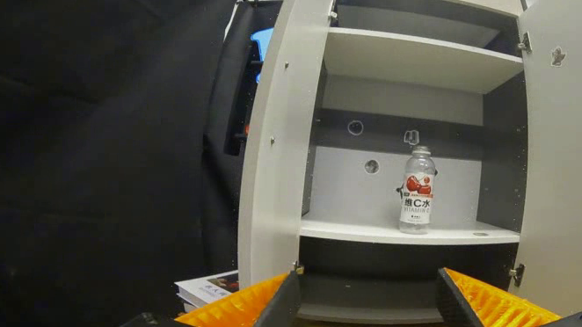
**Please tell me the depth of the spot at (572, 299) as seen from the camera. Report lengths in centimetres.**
Somewhere near 21.9 cm.

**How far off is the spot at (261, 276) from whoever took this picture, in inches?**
Close to 10.8 in.

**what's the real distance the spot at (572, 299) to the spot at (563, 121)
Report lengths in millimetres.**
Somewhere around 351 mm.

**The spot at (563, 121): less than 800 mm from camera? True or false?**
True

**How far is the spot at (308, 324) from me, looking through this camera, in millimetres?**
Close to 654 mm.

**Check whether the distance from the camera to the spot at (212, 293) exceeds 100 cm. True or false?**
False

